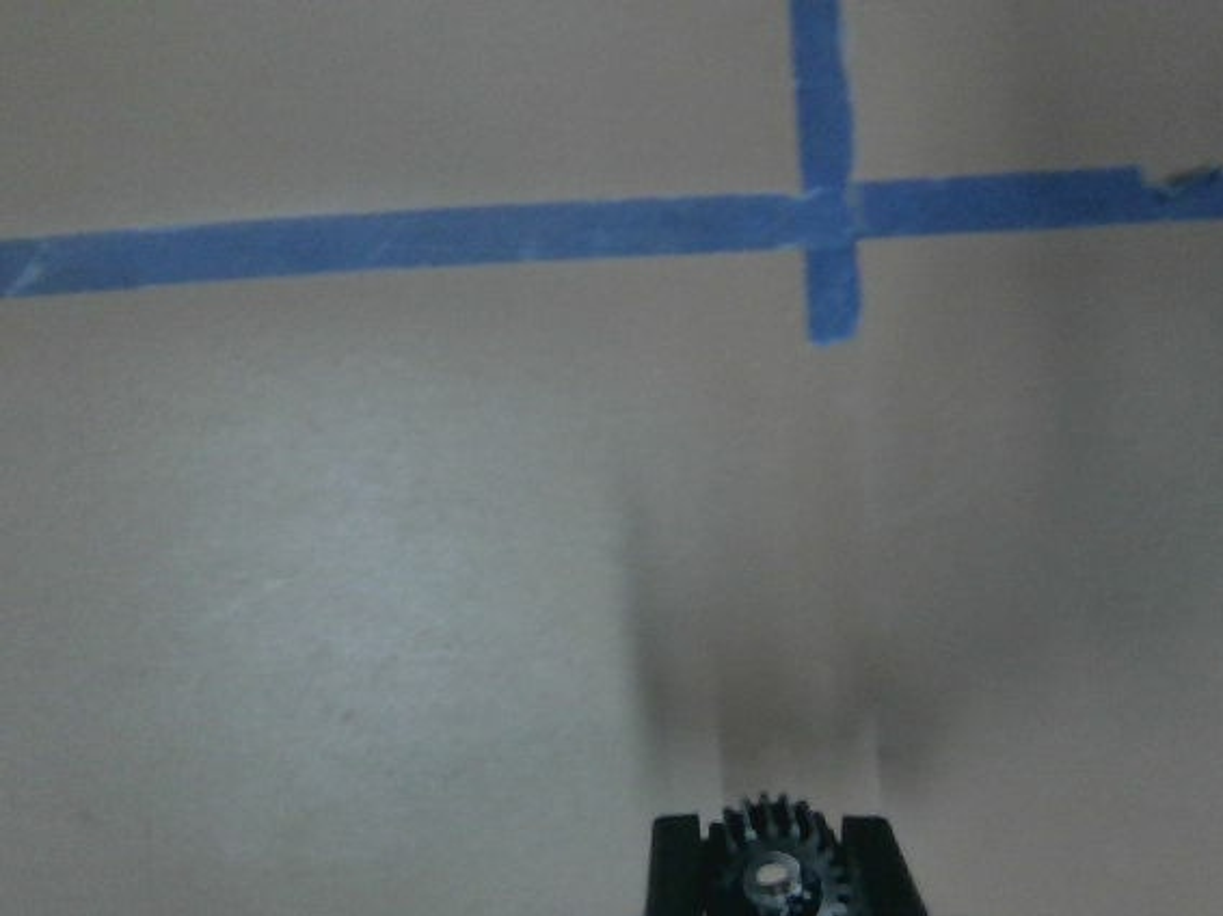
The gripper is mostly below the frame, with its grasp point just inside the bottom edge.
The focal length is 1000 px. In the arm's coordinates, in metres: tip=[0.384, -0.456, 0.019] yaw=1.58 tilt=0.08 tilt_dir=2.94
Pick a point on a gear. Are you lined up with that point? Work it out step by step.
Gear: at (774, 880)
Going straight down, the gripper lands at: (770, 882)
Offset right in the image ≈ -0.001 m
Offset up in the image ≈ 0.006 m
Image right, in the arm's axes = (cos(yaw), sin(yaw)) = (cos(1.58), sin(1.58)) = (-0.009, 1.000)
Image up, in the arm's axes = (-sin(yaw), cos(yaw)) = (-1.000, -0.009)
Move = offset right * image right + offset up * image up = -0.001 * (-0.009, 1.000) + 0.006 * (-1.000, -0.009) = (-0.006, -0.001) m
Target = tip + move = (0.384, -0.456) + (-0.006, -0.001) = (0.378, -0.457) m
Length of the move = sqrt((-0.006)^2 + (-0.001)^2) = 0.006 m
Lined up (within 0.02 m)? 0.006 < 0.02, so yes
